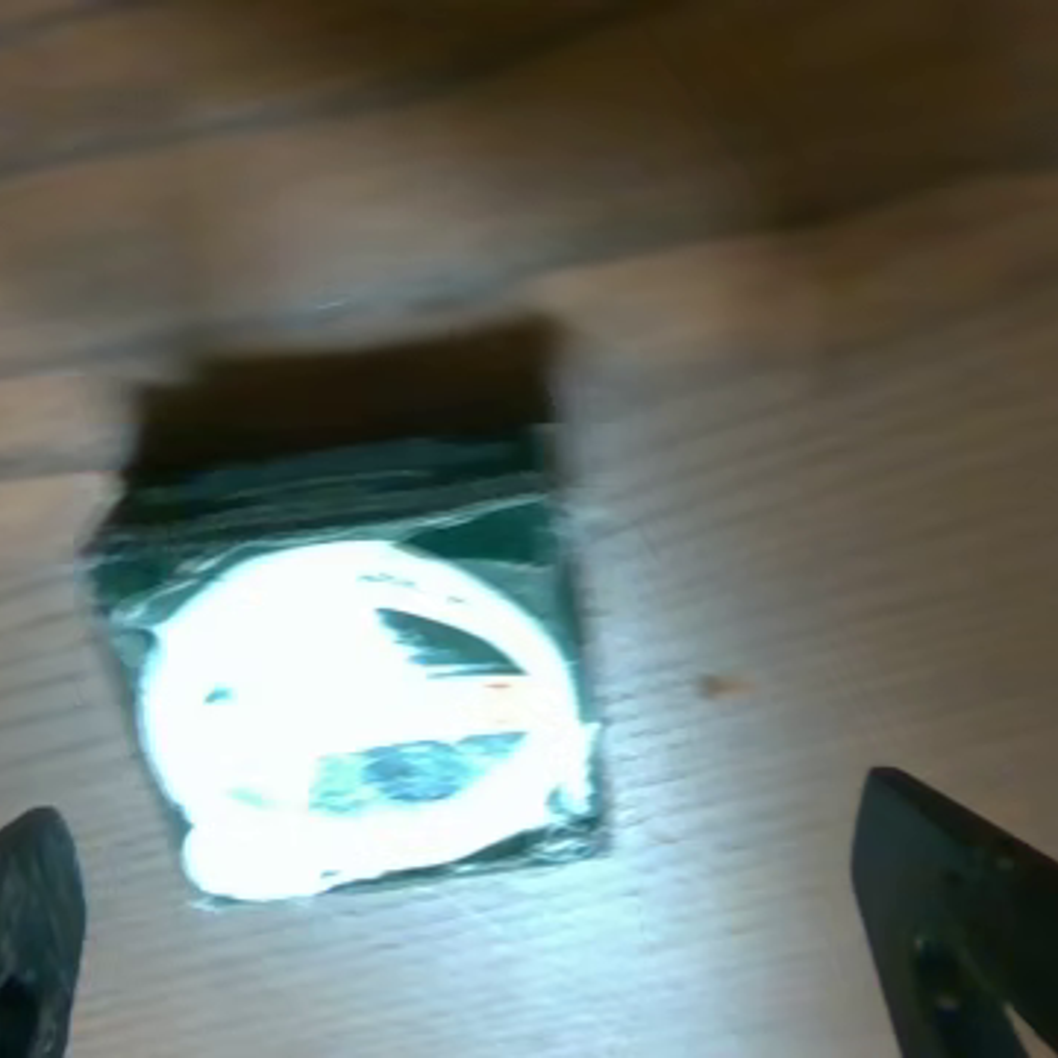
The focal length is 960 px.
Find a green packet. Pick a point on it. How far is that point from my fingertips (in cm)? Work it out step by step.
Where the fingertips would meet: pixel (439, 875), depth ≈ 9.5 cm
Green packet: pixel (336, 583), depth ≈ 11.5 cm
Forward = object depth - fingertip depth = 11.5 - 9.5 = 2.0 cm
Right of the fingertips ≈ -1.2 cm
Down from the fingertips ≈ -2.8 cm
Straight-line distance = √(forward² + right² + down²) = √(2.0² + (-1.2)² + (-2.8)²) = 3.6 cm
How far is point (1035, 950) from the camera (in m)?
0.067
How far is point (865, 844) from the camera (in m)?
0.092
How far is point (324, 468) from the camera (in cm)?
13.0
